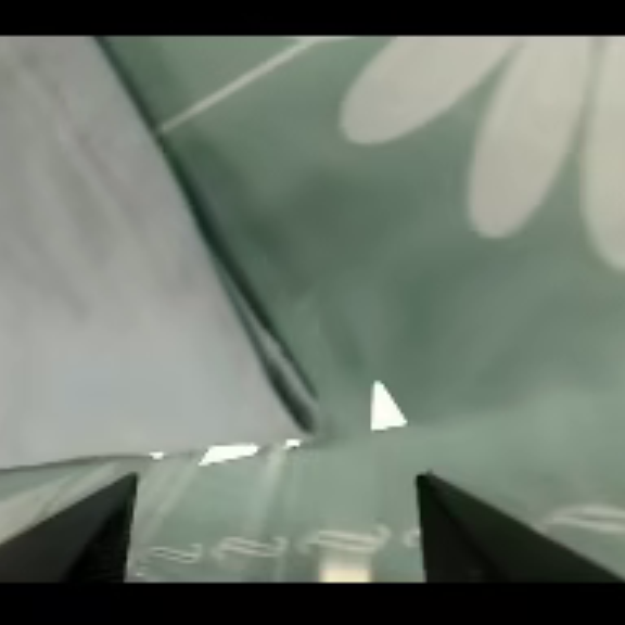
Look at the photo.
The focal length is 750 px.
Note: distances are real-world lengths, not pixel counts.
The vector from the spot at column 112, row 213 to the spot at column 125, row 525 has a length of 7.7cm.
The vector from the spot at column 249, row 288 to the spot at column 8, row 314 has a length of 8.6cm.
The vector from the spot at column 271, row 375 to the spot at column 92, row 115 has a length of 7.9cm.
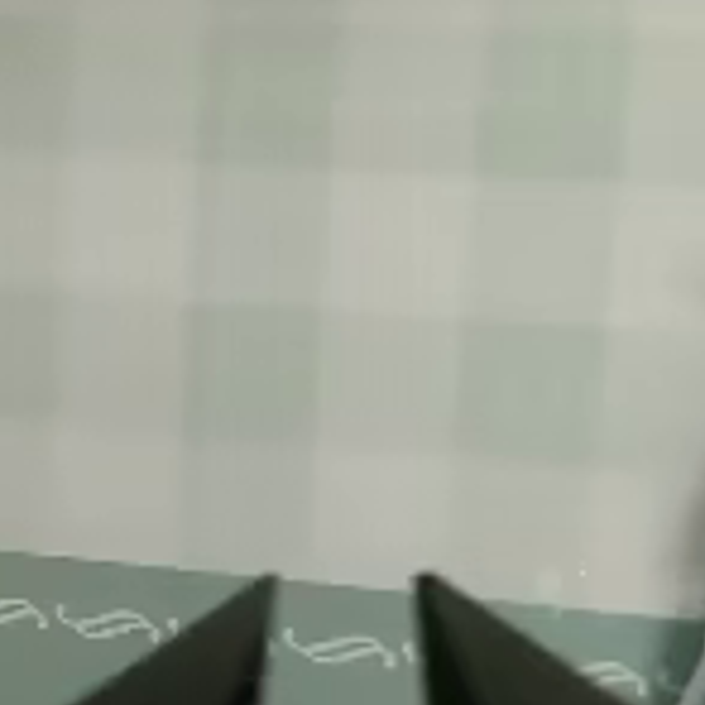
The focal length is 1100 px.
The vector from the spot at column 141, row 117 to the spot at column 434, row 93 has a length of 8.6cm.
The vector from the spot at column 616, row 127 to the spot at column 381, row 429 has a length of 10.8cm.
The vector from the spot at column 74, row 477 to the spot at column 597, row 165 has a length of 18.0cm.
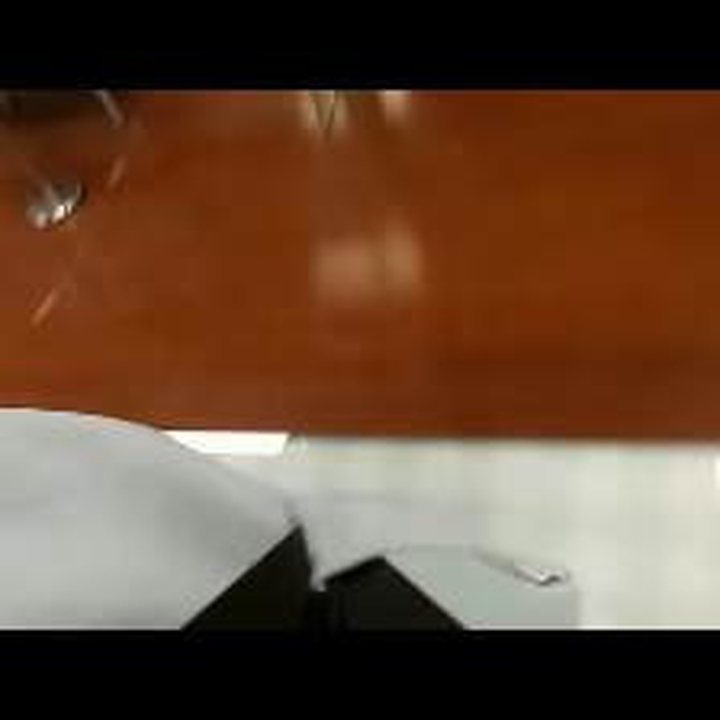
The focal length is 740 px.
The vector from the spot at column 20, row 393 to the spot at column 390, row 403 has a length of 53.4cm.
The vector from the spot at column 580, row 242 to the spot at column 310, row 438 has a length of 39.3cm.
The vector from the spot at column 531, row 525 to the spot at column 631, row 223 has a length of 40.2cm.
